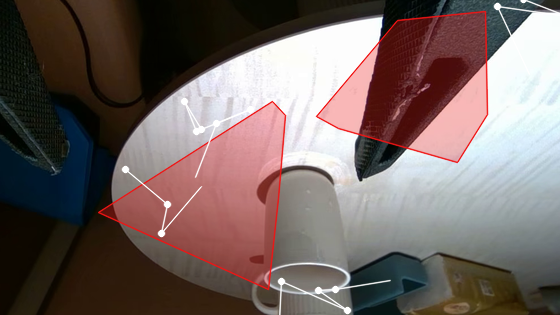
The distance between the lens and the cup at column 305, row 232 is thirty centimetres.
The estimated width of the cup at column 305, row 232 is seven centimetres.
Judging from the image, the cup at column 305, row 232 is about eleven centimetres long.
